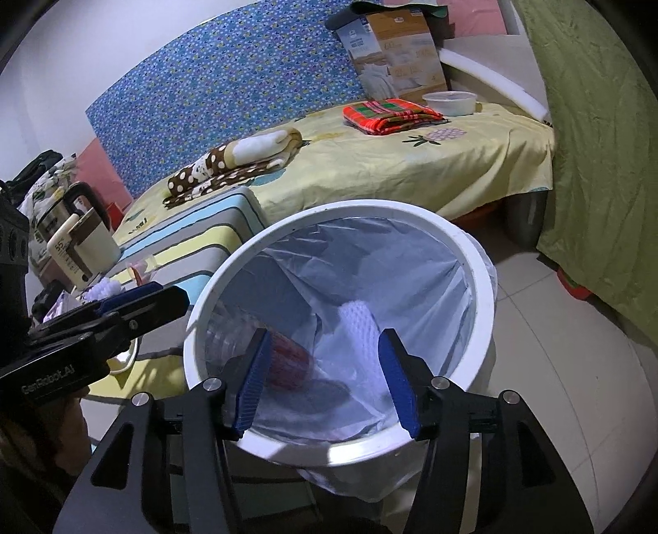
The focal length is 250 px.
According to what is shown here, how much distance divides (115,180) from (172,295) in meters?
1.797

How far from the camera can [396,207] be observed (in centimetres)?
22.9

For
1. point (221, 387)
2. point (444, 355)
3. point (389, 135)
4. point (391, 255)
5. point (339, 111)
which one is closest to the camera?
point (221, 387)

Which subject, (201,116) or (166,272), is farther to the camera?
(201,116)

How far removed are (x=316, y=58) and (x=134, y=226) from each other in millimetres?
1240

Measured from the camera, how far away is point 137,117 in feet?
3.309

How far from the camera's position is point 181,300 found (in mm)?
130

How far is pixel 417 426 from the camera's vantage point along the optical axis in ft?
0.206

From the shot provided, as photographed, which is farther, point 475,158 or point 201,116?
point 201,116

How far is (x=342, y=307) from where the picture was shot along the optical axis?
315mm

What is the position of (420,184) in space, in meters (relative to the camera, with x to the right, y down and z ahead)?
(0.222, -0.199, 0.513)

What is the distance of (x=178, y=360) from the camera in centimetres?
18.2

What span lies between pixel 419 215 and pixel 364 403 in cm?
20.5

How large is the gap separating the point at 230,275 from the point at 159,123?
1498 mm

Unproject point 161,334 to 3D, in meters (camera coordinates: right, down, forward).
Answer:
(-0.158, 0.061, 0.211)

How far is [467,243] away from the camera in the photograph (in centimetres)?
16.8

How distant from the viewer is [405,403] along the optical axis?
75mm
